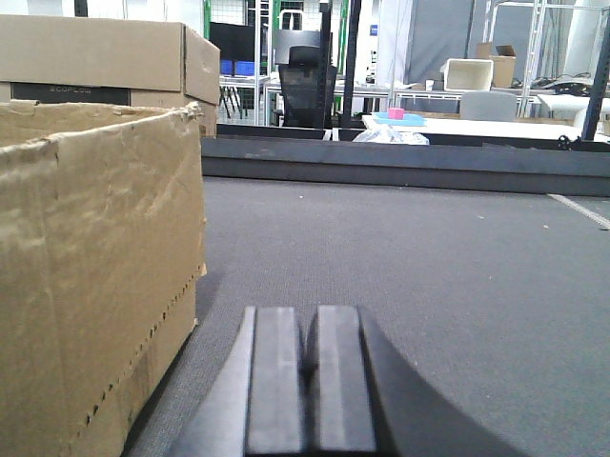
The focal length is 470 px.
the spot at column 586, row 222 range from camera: 0.779m
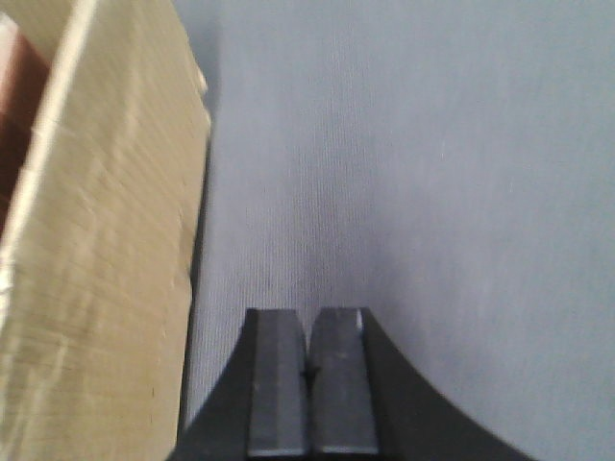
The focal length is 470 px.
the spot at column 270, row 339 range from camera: 0.098m
